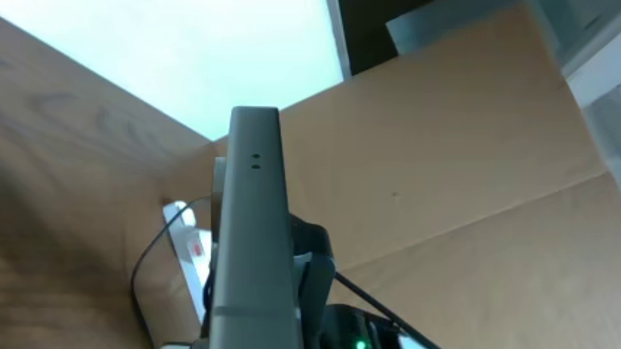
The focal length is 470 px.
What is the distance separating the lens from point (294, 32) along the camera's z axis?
32.37 inches

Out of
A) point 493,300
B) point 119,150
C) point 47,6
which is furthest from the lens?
point 493,300

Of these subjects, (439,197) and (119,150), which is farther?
(439,197)

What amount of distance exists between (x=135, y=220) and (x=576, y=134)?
0.875 metres

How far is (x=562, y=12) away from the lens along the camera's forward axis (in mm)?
3378

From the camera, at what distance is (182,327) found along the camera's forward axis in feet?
2.089

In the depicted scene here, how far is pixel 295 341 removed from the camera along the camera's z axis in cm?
7.3

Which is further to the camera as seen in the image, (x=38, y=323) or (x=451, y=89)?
(x=451, y=89)

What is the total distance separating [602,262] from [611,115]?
3.109 meters

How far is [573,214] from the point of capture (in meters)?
0.995

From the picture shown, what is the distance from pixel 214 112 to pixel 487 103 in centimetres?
58.2

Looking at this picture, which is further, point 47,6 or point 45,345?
point 47,6

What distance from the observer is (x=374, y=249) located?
1.042 meters

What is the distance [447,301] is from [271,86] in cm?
58.1

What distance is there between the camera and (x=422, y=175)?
3.434ft

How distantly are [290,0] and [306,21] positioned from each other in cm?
8.3

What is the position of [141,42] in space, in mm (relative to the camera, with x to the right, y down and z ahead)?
(-241, -188, 661)

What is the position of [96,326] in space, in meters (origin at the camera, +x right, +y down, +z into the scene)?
(-0.217, 0.154, 0.451)

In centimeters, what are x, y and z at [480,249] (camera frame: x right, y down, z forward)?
(34.8, 15.6, 101.0)

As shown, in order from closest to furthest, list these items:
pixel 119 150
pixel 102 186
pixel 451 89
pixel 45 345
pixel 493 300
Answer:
pixel 45 345 → pixel 102 186 → pixel 119 150 → pixel 493 300 → pixel 451 89

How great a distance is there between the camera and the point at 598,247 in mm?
982

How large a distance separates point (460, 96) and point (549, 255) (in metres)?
0.371

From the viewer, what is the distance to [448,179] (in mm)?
1037
